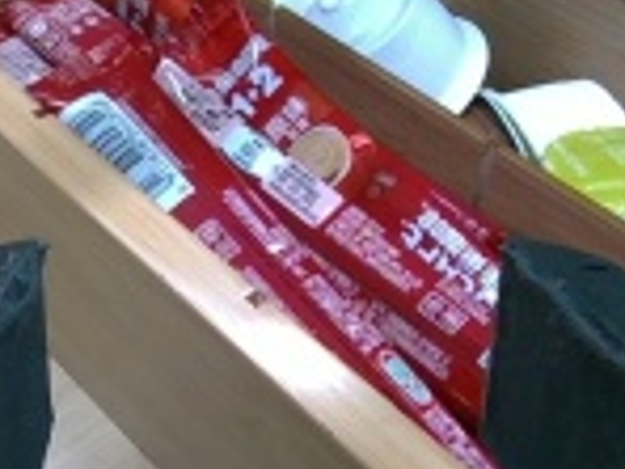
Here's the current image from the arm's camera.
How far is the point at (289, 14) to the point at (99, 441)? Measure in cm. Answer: The distance is about 11.6 cm.
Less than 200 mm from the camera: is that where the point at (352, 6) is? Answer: no
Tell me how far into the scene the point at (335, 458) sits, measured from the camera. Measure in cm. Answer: Maybe 15.1 cm.
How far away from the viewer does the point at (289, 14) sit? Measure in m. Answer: I'd estimate 0.233 m.
